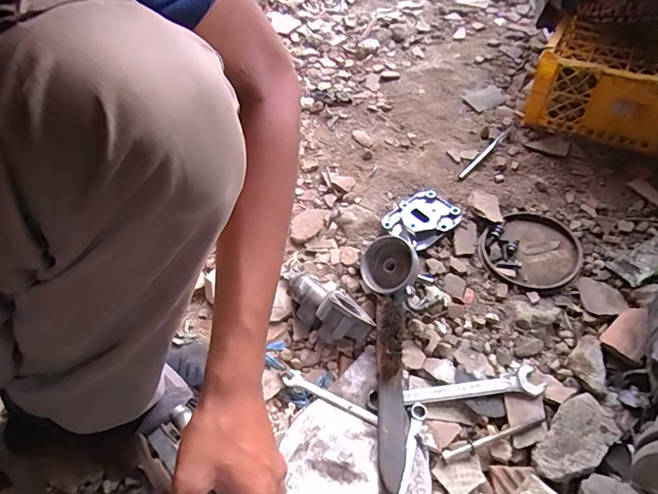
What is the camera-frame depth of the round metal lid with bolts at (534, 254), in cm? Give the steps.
Opposite edges: (477, 252), (582, 252)
True size across the line of sight ≈ 15.9 cm
Size in the image = 582 − 477 = 105 px
Focal length ≈ 430 px
Depth = focal length × true size / size in the image = 430 × 15.9 / 105 = 65.1 cm
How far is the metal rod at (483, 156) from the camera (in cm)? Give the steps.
Opposite edges: (510, 127), (458, 180)
True size across the line of sight ≈ 13.3 cm
Size in the image = √((510 − 458)² + (180 − 127)²) = 74 px
Depth = focal length × true size / size in the image = 430 × 13.3 / 74 = 77.3 cm
